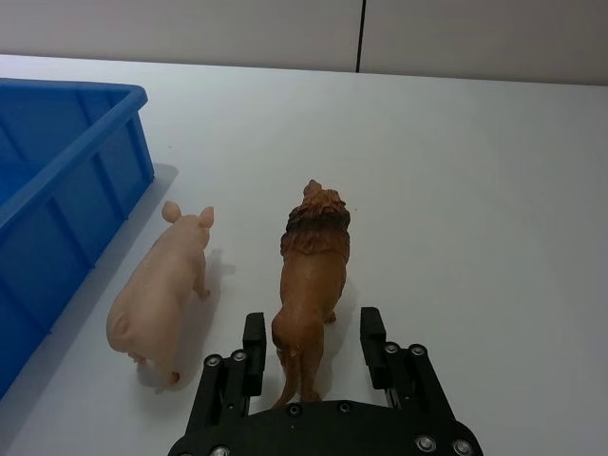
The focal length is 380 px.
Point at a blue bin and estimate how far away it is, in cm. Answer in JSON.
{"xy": [77, 170], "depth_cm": 20.6}
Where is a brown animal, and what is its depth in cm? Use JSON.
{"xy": [315, 241], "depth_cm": 16.7}
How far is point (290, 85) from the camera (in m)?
0.456
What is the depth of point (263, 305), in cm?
21.8
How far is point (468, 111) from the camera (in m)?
0.410
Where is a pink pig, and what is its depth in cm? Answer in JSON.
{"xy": [146, 313], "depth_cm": 15.3}
